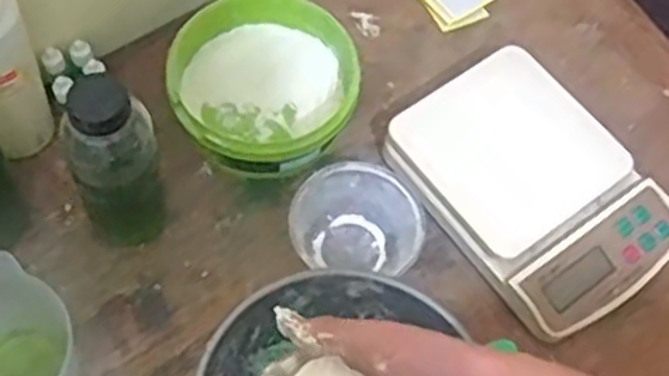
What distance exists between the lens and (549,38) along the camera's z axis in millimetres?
837

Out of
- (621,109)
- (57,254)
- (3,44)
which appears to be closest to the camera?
(3,44)

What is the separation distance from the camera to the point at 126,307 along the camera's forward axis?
0.703 metres

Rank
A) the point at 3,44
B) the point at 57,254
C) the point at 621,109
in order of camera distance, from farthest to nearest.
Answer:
the point at 621,109 > the point at 57,254 > the point at 3,44

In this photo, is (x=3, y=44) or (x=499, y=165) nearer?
(x=3, y=44)

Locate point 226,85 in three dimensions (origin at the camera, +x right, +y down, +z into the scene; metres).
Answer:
(-0.099, -0.094, 0.811)

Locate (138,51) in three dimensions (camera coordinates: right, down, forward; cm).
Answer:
(-17.8, -12.4, 80.4)

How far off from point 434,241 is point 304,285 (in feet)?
0.522

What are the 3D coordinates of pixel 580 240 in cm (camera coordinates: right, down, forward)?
(19.5, 4.1, 72.7)

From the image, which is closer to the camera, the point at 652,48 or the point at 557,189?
the point at 557,189

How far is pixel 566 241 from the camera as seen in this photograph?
72.4 cm

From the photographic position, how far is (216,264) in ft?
2.410

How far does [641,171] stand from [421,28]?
0.231 m

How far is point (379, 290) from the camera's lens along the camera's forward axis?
0.632m

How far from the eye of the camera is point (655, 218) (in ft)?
2.424

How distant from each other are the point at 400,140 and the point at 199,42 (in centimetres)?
18.9

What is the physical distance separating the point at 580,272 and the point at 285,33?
32.6 cm

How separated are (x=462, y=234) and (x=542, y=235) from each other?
0.208 feet

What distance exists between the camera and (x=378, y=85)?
0.809m

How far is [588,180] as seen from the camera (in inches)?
29.30

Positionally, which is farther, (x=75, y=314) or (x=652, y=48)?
(x=652, y=48)

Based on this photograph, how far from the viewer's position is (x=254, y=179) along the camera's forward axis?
0.756 meters

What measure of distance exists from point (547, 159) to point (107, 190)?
14.12 inches
